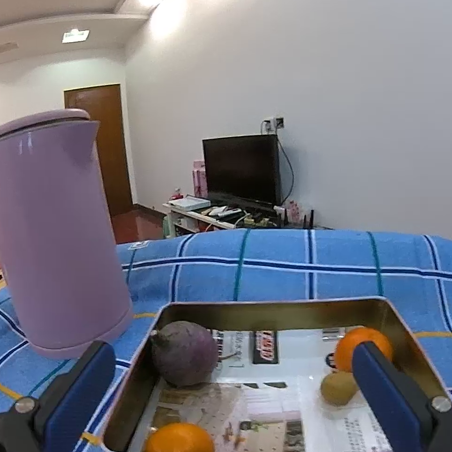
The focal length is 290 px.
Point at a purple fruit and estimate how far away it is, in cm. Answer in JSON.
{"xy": [184, 350], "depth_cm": 19.1}
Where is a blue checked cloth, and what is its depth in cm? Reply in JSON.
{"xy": [447, 287], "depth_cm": 25.9}
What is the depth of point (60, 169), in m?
0.195
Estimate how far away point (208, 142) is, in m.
2.021
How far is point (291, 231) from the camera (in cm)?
34.6
